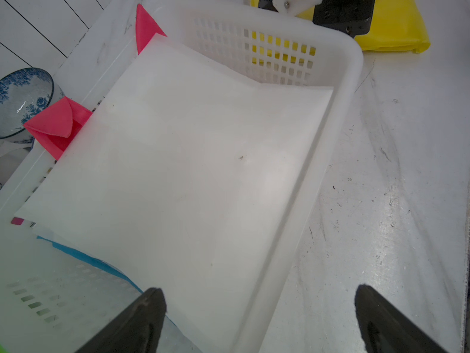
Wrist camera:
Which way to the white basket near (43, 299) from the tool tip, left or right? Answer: left
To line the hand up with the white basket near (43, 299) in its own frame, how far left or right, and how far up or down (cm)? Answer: left: 17.6 centimetres, then down: 7.4 centimetres
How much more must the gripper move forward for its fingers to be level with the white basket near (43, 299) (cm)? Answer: 4.7 centimetres
